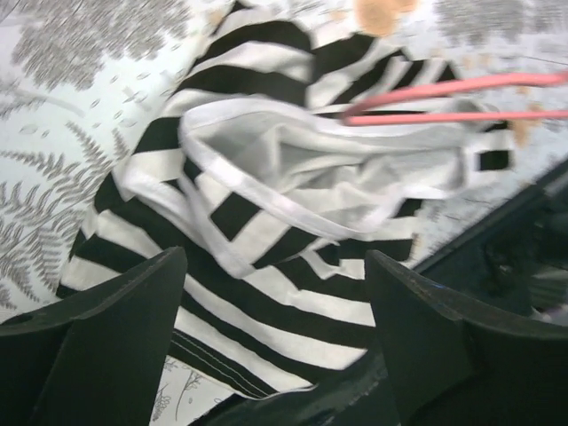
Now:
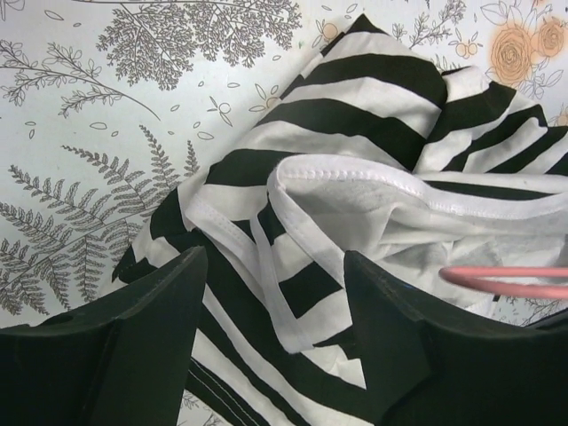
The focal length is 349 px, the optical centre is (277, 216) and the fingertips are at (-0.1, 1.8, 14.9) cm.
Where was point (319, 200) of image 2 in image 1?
[222, 138]
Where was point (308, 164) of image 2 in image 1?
[208, 112]
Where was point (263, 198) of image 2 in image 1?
[183, 156]
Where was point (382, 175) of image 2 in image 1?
[267, 107]
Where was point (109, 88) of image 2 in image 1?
[30, 96]
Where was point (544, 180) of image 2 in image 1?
[416, 102]
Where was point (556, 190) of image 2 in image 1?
[428, 108]
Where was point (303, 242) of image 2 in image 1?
[218, 176]
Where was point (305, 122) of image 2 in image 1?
[205, 86]
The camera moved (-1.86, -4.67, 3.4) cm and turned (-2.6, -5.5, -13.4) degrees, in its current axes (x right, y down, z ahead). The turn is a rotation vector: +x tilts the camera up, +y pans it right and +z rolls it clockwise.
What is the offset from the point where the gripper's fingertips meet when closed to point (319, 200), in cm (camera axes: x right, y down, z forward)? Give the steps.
In image 1: (222, 138)
Lens distortion: small
With the camera's turn undone = (222, 138) rotated by (2.6, 5.5, 13.4) degrees = (277, 115)
Parallax in y = 115 - 200 = -85 px
Pixels from centre = 115 - 216 = -101 px
Depth = (focal length · move down - pixels from centre · move ahead) / parallax = (349 · (-4.67) - (-101) · 3.4) / (-85) = (-1629.83 - (-343.4)) / (-85) = -1286.43 / (-85) = 15.1 cm
Right of the camera = (x - centre x) · depth / focal length = (319 - 277) · 15.1 / 349 = 1.8 cm
Down from the camera = (y - centre y) · depth / focal length = (200 - 216) · 15.1 / 349 = -0.7 cm
From the fingertips = (right, down, depth) - fingertips = (1.8, -0.7, 15.1) - (-0.1, 1.8, 14.9) = (1.9, -2.5, 0.2) cm
If I closed now, would that point be between the fingertips? no
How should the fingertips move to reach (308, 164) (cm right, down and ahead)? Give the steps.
In image 1: (208, 112)
Lens distortion: small
With the camera's turn undone = (208, 112) rotated by (2.6, 5.5, 13.4) degrees = (269, 86)
Parallax in y = 86 - 164 = -78 px
Pixels from centre = 86 - 216 = -130 px
Depth = (focal length · move down - pixels from centre · move ahead) / parallax = (349 · (-4.67) - (-130) · 3.4) / (-78) = (-1629.83 - (-442)) / (-78) = -1187.83 / (-78) = 15.2 cm
Right of the camera = (x - centre x) · depth / focal length = (308 - 277) · 15.2 / 349 = 1.4 cm
Down from the camera = (y - centre y) · depth / focal length = (164 - 216) · 15.2 / 349 = -2.3 cm
From the fingertips = (right, down, depth) - fingertips = (1.4, -2.3, 15.2) - (-0.1, 1.8, 14.9) = (1.5, -4.1, 0.3) cm
If I closed now, would that point be between the fingertips? no
